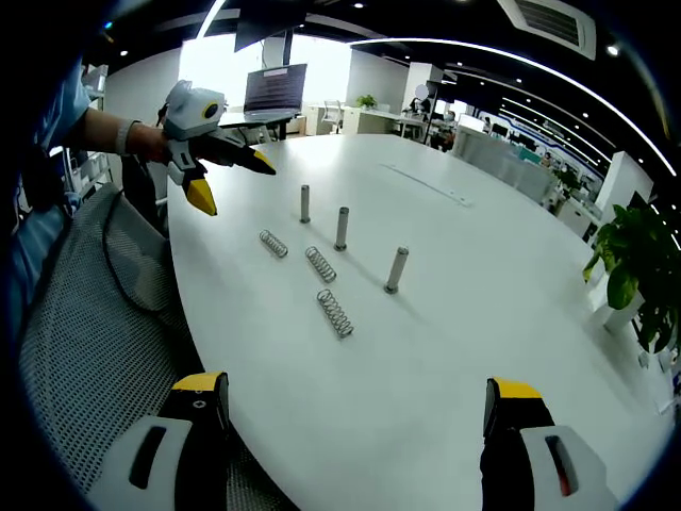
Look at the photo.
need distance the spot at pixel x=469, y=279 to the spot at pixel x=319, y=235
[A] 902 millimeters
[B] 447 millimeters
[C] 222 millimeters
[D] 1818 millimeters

C

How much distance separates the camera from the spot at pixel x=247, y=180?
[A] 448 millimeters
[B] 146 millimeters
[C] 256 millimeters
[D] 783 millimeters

A

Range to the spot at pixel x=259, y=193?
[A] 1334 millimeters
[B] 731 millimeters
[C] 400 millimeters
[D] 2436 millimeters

C

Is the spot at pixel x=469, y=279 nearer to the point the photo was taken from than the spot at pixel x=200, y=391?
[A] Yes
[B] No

B

